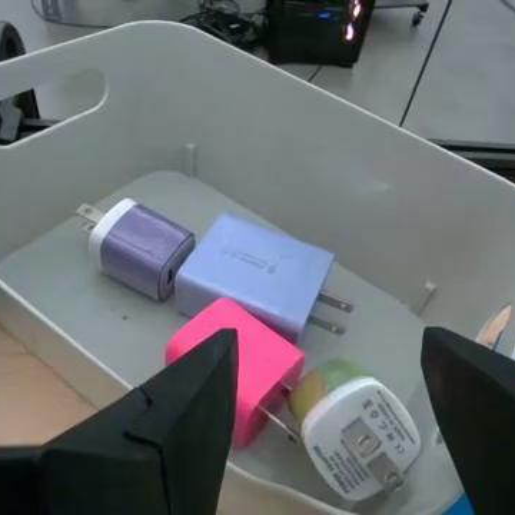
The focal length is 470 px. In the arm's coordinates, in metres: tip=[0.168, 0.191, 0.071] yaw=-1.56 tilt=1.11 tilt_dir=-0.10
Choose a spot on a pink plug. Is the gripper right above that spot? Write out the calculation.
Pink plug: at (251, 374)
Spot straight below the gripper: (264, 463)
Offset right in the image ~ -0.011 m
Offset up in the image ~ 0.019 m
Image right, in the arm's axes = (cos(yaw), sin(yaw)) = (cos(-1.56), sin(-1.56)) = (0.011, -1.000)
Image up, in the arm's axes = (-sin(yaw), cos(yaw)) = (1.000, 0.011)
Move = offset right * image right + offset up * image up = -0.011 * (0.011, -1.000) + 0.019 * (1.000, 0.011) = (0.019, 0.011) m
Target = tip + move = (0.168, 0.191) + (0.019, 0.011) = (0.187, 0.202) m
Distance to move = sqrt(0.019**2 + 0.011**2) = 0.022 m
Lined up (within 0.02 m)? 0.022 >= 0.02, so no
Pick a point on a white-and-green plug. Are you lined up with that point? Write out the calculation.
White-and-green plug: at (354, 427)
Spot straight below the gripper: (264, 463)
Offset right in the image ~ 0.017 m
Offset up in the image ~ -0.005 m (as if seen from straight overhead; perspective puts the point's pixel above the landing spot)
Image right, in the arm's axes = (cos(yaw), sin(yaw)) = (cos(-1.56), sin(-1.56)) = (0.011, -1.000)
Image up, in the arm's axes = (-sin(yaw), cos(yaw)) = (1.000, 0.011)
Move = offset right * image right + offset up * image up = 0.017 * (0.011, -1.000) + (-0.005) * (1.000, 0.011) = (-0.005, -0.017) m
Target = tip + move = (0.168, 0.191) + (-0.005, -0.017) = (0.163, 0.174) m
Distance to move = sqrt((-0.005)**2 + (-0.017)**2) = 0.018 m
Lined up (within 0.02 m)? 0.018 < 0.02, so yes
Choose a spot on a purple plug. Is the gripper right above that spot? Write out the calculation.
Purple plug: at (142, 245)
Spot straight below the gripper: (264, 463)
Offset right in the image ~ -0.058 m
Offset up in the image ~ 0.076 m
Image right, in the arm's axes = (cos(yaw), sin(yaw)) = (cos(-1.56), sin(-1.56)) = (0.011, -1.000)
Image up, in the arm's axes = (-sin(yaw), cos(yaw)) = (1.000, 0.011)
Move = offset right * image right + offset up * image up = -0.058 * (0.011, -1.000) + 0.076 * (1.000, 0.011) = (0.075, 0.059) m
Target = tip + move = (0.168, 0.191) + (0.075, 0.059) = (0.243, 0.250) m
Distance to move = sqrt(0.075**2 + 0.059**2) = 0.095 m
Lined up (within 0.02 m)? 0.095 >= 0.02, so no
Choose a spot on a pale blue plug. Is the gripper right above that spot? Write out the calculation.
Pale blue plug: at (255, 268)
Spot straight below the gripper: (264, 463)
Offset right in the image ~ -0.011 m
Offset up in the image ~ 0.068 m
Image right, in the arm's axes = (cos(yaw), sin(yaw)) = (cos(-1.56), sin(-1.56)) = (0.011, -1.000)
Image up, in the arm's axes = (-sin(yaw), cos(yaw)) = (1.000, 0.011)
Move = offset right * image right + offset up * image up = -0.011 * (0.011, -1.000) + 0.068 * (1.000, 0.011) = (0.068, 0.012) m
Target = tip + move = (0.168, 0.191) + (0.068, 0.012) = (0.236, 0.203) m
Distance to move = sqrt(0.068**2 + 0.012**2) = 0.069 m
Lined up (within 0.02 m)? 0.069 >= 0.02, so no
